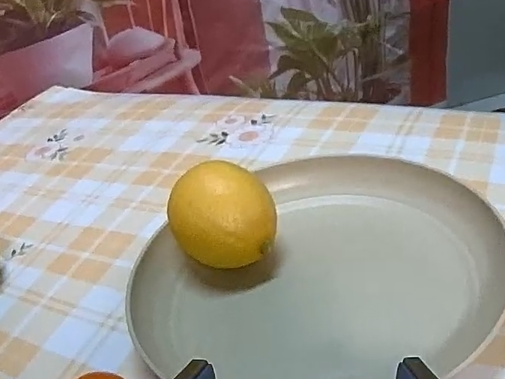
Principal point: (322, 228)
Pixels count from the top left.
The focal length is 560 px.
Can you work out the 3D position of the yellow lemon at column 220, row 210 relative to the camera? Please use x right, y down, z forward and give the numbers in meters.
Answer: (-0.044, -0.015, 0.290)
